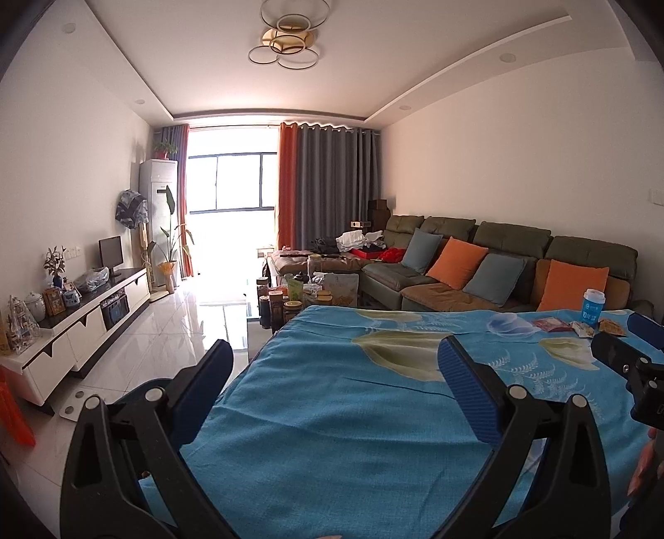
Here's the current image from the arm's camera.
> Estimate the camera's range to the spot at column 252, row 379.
about 0.8 feet
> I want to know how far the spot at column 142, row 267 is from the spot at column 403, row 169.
about 11.2 feet
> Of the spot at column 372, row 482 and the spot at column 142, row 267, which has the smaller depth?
the spot at column 372, row 482
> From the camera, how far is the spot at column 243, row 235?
about 11.9 feet
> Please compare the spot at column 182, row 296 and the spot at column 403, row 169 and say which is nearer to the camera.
the spot at column 182, row 296
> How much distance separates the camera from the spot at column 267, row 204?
about 11.9 feet
